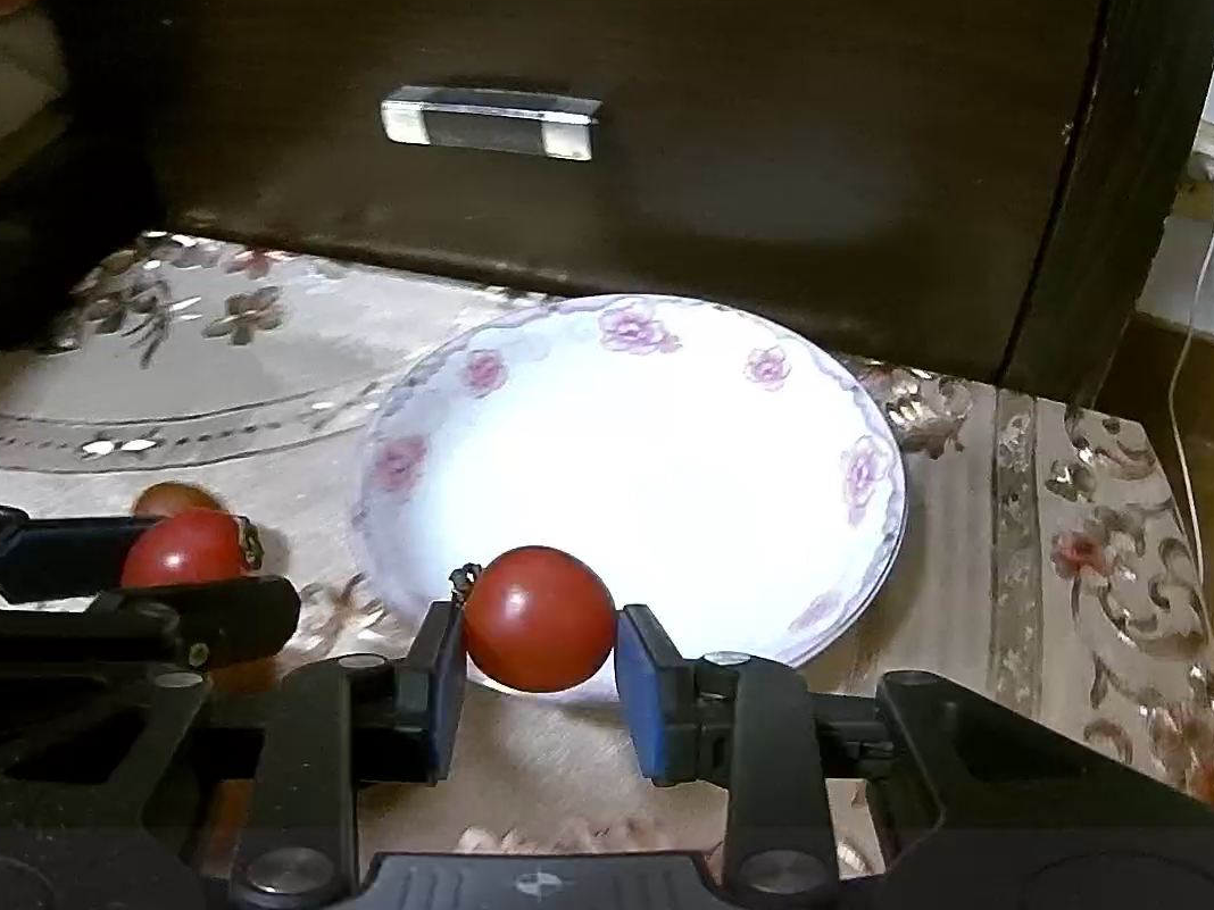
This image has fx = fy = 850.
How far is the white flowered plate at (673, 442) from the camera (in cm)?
27.8
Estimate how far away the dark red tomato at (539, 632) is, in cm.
14.8
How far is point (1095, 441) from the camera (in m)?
0.293
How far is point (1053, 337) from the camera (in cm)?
29.4
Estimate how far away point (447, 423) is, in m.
0.306
